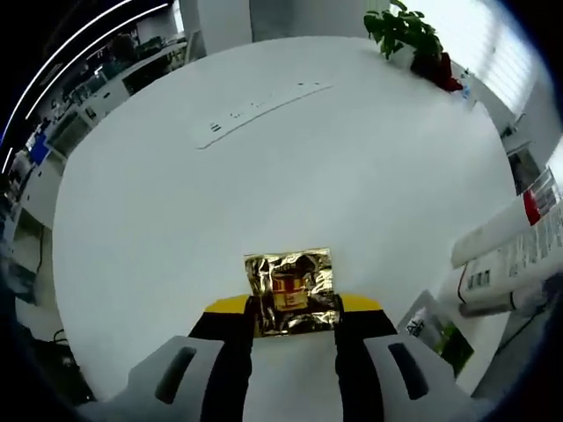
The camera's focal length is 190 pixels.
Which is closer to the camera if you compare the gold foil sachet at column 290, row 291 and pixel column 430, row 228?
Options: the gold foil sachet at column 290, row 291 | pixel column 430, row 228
the gold foil sachet at column 290, row 291
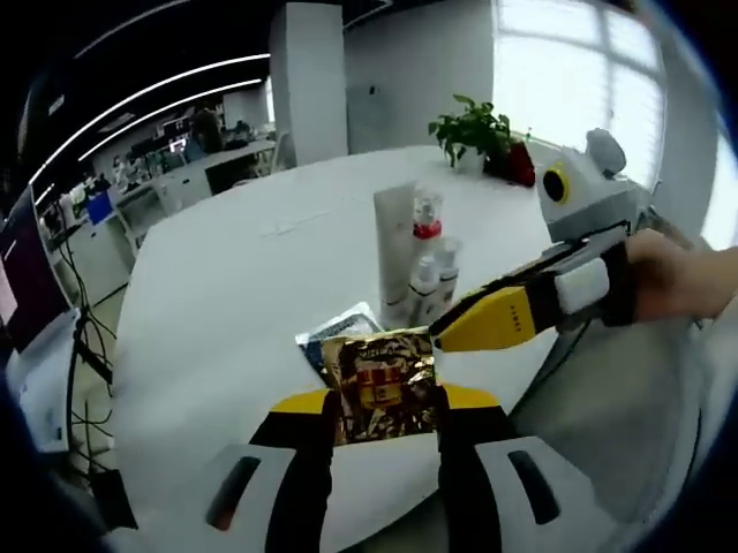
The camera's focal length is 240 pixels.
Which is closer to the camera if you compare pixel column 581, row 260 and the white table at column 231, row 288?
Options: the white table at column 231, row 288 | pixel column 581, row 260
pixel column 581, row 260
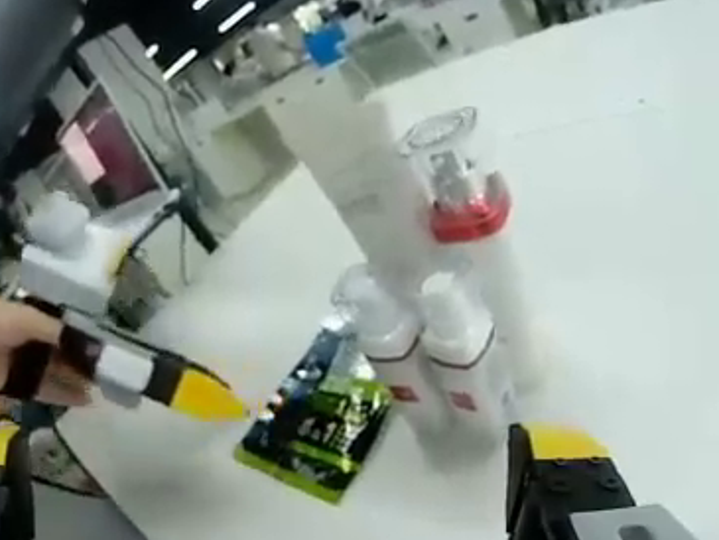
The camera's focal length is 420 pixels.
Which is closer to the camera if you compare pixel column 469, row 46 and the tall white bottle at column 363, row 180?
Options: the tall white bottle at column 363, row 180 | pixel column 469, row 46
the tall white bottle at column 363, row 180
